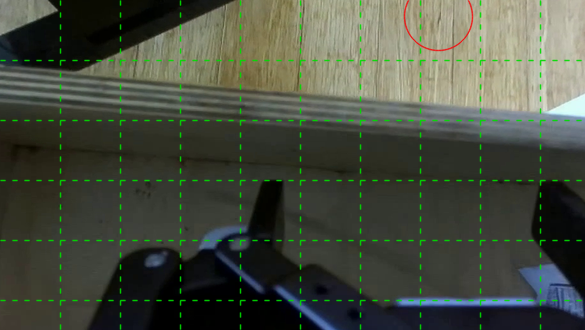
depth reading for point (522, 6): 83.7 centimeters
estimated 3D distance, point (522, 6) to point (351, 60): 34.4 centimeters
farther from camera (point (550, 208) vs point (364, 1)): point (364, 1)
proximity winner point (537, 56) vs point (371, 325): point (371, 325)
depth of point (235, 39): 81.4 centimeters
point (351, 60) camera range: 81.4 centimeters
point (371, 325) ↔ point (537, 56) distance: 88.9 centimeters
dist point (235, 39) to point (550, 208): 73.0 centimeters
